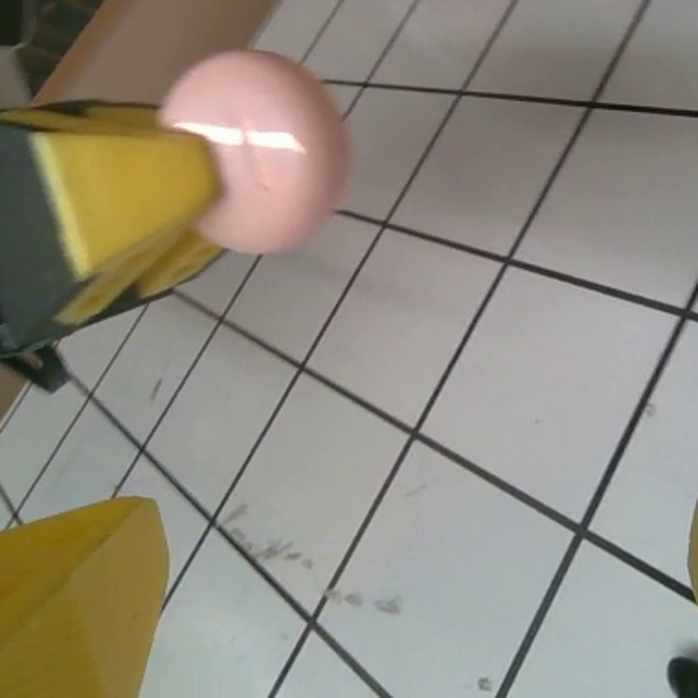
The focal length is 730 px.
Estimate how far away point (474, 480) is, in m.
0.327
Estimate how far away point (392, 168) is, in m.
0.472
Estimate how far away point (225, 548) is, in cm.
39.7
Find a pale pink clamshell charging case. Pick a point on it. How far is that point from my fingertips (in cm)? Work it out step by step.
Where the fingertips would meet: at (427, 532), depth ≈ 9.3 cm
Pale pink clamshell charging case: at (267, 118), depth ≈ 16.5 cm
Forward = object depth - fingertip depth = 16.5 - 9.3 = 7.2 cm
Right of the fingertips ≈ -3.5 cm
Down from the fingertips ≈ -6.8 cm
Distance = √(forward² + right² + down²) = √(7.2² + (-3.5)² + (-6.8)²) = 10.5 cm
